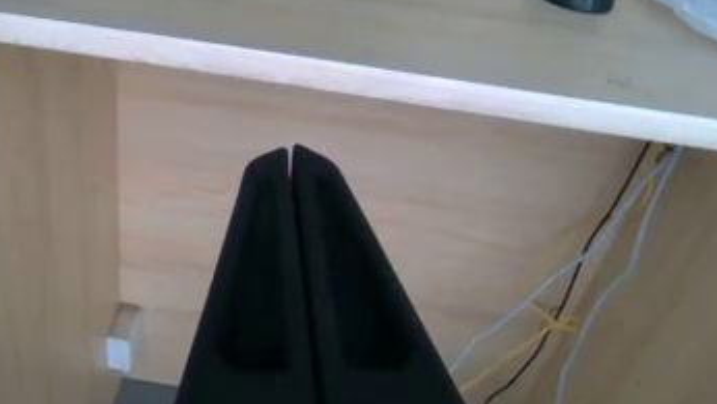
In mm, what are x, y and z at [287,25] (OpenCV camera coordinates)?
(-41, -97, 369)

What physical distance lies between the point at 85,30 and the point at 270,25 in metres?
0.100

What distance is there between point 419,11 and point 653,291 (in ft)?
1.911

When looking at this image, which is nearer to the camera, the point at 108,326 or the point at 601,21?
the point at 601,21

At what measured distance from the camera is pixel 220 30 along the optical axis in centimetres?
35.2

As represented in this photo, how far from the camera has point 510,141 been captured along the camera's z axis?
0.874 m

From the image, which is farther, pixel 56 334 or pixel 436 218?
pixel 436 218

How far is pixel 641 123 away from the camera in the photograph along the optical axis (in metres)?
0.366

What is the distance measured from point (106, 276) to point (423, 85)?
27.06 inches

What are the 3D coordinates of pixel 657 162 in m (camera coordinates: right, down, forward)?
(0.345, -0.046, 0.862)

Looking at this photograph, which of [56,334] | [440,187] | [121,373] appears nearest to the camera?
[56,334]

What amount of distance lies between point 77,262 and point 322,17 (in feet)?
1.672

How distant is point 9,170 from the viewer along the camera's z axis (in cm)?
51.3

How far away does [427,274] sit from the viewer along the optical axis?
100.7cm

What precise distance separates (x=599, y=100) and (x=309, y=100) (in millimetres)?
495

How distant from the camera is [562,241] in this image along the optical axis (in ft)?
3.222

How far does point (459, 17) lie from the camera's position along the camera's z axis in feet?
1.385

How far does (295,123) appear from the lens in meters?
0.832

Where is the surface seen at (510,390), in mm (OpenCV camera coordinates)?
(242, 313, 1171)

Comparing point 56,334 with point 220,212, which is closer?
point 56,334

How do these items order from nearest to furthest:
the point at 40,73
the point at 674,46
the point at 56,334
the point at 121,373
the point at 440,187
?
the point at 674,46
the point at 40,73
the point at 56,334
the point at 440,187
the point at 121,373

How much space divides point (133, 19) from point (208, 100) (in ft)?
1.510

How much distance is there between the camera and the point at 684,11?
47.6 cm
